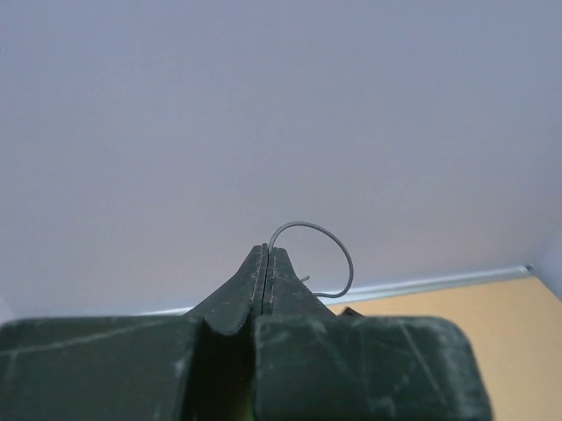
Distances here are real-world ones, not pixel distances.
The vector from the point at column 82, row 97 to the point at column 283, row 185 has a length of 30.0 centimeters.
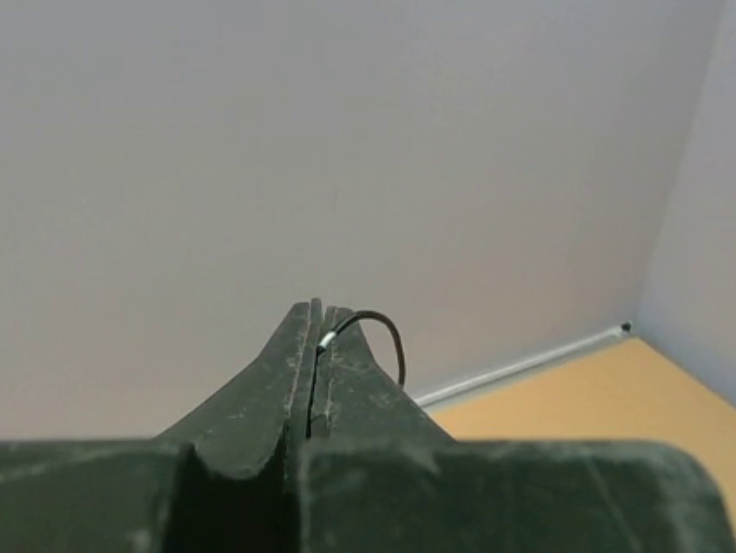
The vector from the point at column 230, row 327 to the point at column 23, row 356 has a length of 20.1 centimeters.
